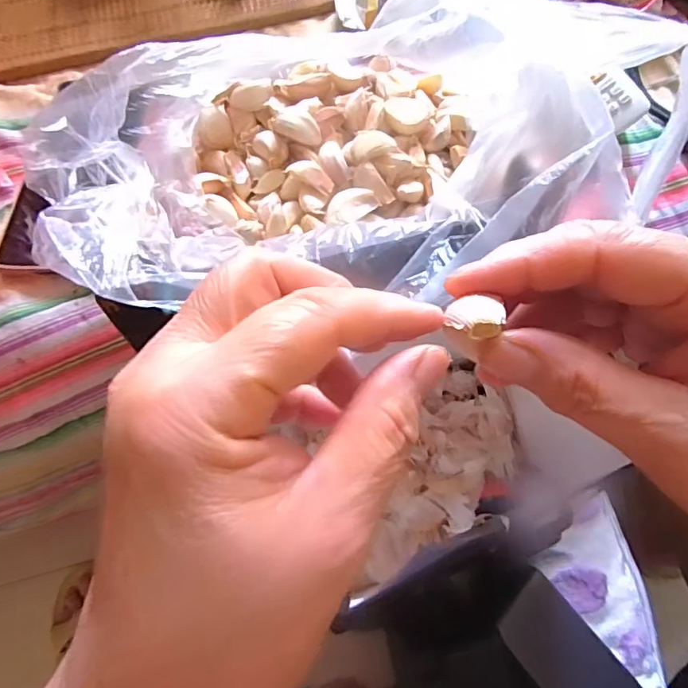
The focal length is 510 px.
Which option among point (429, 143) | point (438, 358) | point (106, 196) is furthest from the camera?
point (429, 143)

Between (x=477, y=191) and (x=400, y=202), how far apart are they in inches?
4.05

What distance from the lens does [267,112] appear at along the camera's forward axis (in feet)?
1.11

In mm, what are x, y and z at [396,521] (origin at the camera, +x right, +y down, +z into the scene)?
(30, 99, 305)

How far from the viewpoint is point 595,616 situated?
1.168 feet

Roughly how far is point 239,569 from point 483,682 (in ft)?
0.75

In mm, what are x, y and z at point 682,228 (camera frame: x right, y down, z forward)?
(233, -81, 338)

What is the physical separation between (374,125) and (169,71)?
133 millimetres

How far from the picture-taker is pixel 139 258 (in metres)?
0.23

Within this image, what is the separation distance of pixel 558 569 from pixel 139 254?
32.9 cm

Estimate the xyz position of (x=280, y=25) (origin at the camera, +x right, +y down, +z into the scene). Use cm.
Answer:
(-5.2, -26.0, 39.1)

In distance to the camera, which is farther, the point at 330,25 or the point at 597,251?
the point at 330,25

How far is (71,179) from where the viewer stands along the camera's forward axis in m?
0.27

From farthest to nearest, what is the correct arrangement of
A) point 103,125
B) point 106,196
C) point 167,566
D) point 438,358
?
point 103,125, point 106,196, point 438,358, point 167,566

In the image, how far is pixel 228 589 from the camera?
114 millimetres

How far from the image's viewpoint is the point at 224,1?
40.0cm

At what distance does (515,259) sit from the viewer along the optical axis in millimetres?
145

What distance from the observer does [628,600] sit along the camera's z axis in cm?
36.5

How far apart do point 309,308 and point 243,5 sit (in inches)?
15.31

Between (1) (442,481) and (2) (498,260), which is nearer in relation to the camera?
(2) (498,260)

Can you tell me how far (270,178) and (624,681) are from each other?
36.8cm

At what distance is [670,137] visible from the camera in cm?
18.4
